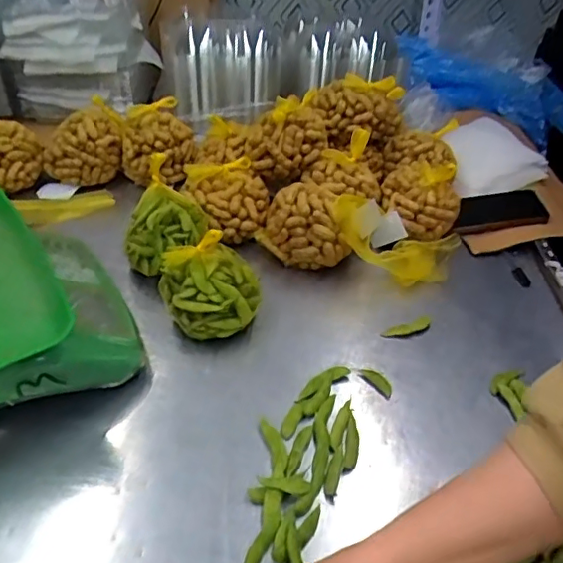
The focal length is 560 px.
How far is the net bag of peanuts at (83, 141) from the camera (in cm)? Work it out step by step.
Edge pixels: (94, 96), (94, 186)
True span ≈ 13.6 cm
Span in pixels = 186 - 96 = 90 px
Distance = focal length · true span / span in pixels = 560 · 13.6 / 90 = 84.6 cm
